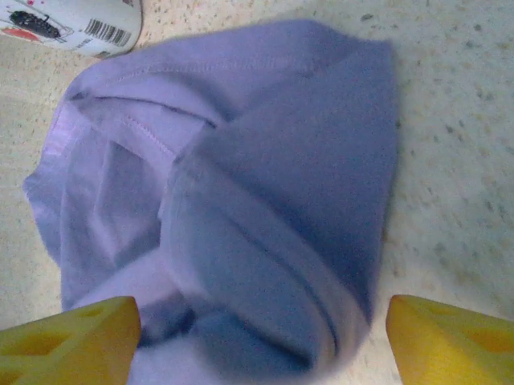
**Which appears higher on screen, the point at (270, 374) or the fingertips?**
the fingertips

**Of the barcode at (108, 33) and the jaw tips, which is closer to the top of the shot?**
the barcode at (108, 33)

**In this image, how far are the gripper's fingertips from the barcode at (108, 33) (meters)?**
0.193

